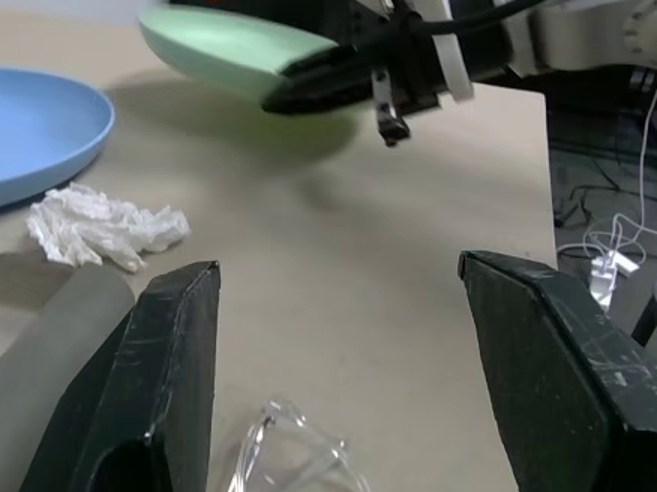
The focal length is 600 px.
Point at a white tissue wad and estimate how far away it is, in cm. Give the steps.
Position in the image: (80, 227)
Edges: (30, 213), (167, 248)
Apparent size = sqrt((167 - 30)**2 + (248 - 213)**2) = 141 px
Real size ~ 6.3 cm
Distance = focal length * real size / apparent size = 600 * 6.3 / 141 = 26.8 cm
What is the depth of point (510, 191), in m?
0.362
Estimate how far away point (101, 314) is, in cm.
20.2
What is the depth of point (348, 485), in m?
0.177
